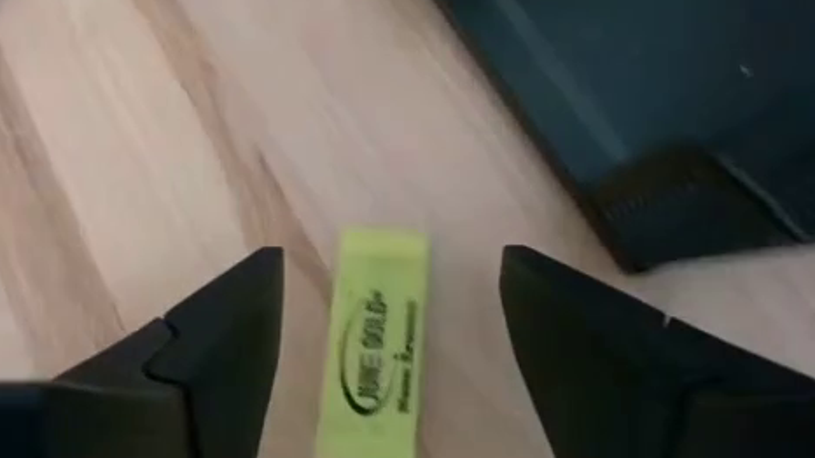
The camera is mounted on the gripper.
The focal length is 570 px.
- Is the black organizer at 649,48 less than 5 cm from the gripper's fingertips? Yes or no?
- No.
